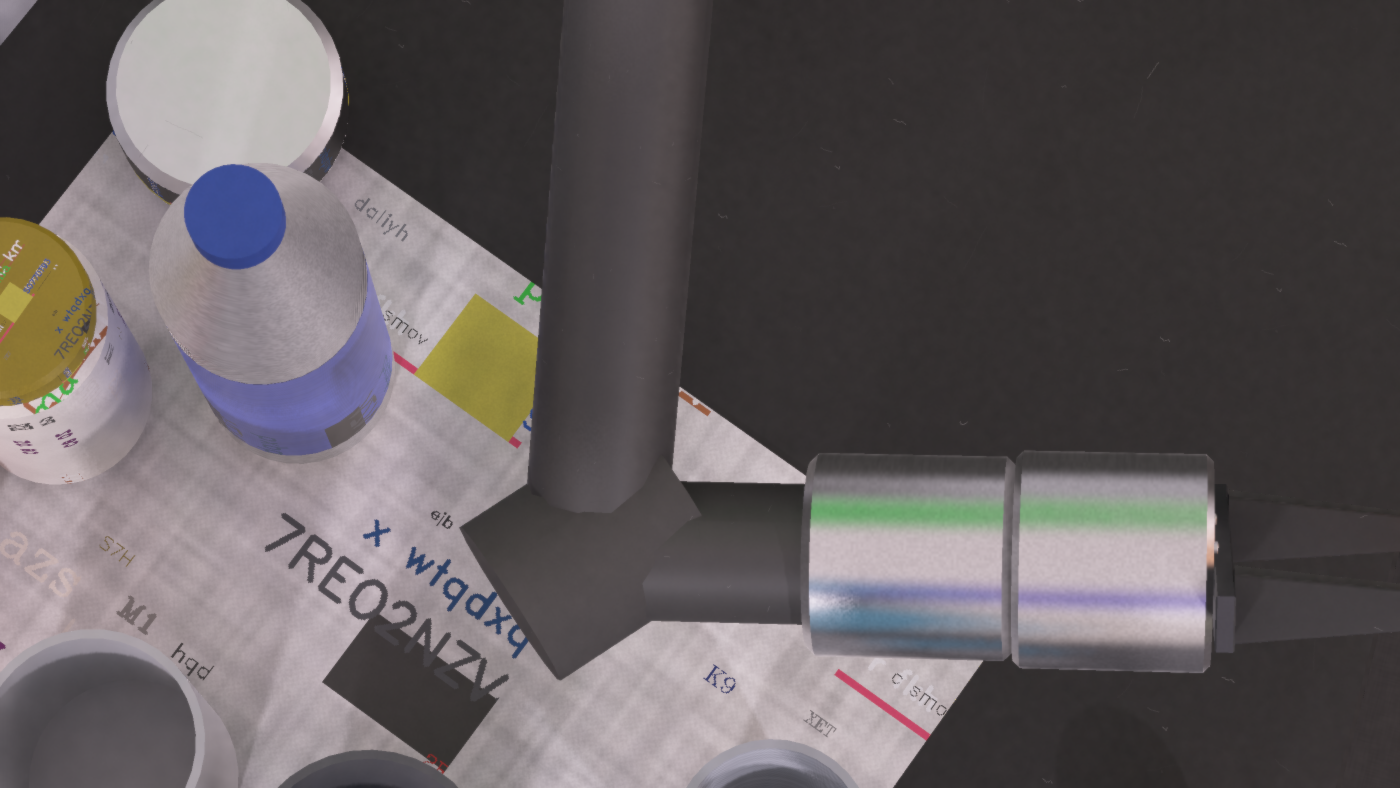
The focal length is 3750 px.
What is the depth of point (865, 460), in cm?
119.5
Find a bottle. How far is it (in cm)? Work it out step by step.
Location: (274, 310)
Opposite edges: (185, 359), (366, 264)
Apparent size = √((366 - 185)² + (359 - 264)²) = 204 px
Physical size ≈ 6.7 cm
Depth = focal length × physical size / apparent size = 3750 × 6.7 / 204 = 123.2 cm
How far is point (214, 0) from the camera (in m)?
1.351
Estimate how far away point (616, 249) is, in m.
1.166
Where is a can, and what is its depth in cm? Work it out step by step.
Location: (226, 90)
Opposite edges: (109, 111), (343, 73)
Apparent size = √((343 - 109)² + (111 - 73)²) = 237 px
Physical size ≈ 8.4 cm
Depth = focal length × physical size / apparent size = 3750 × 8.4 / 237 = 132.9 cm
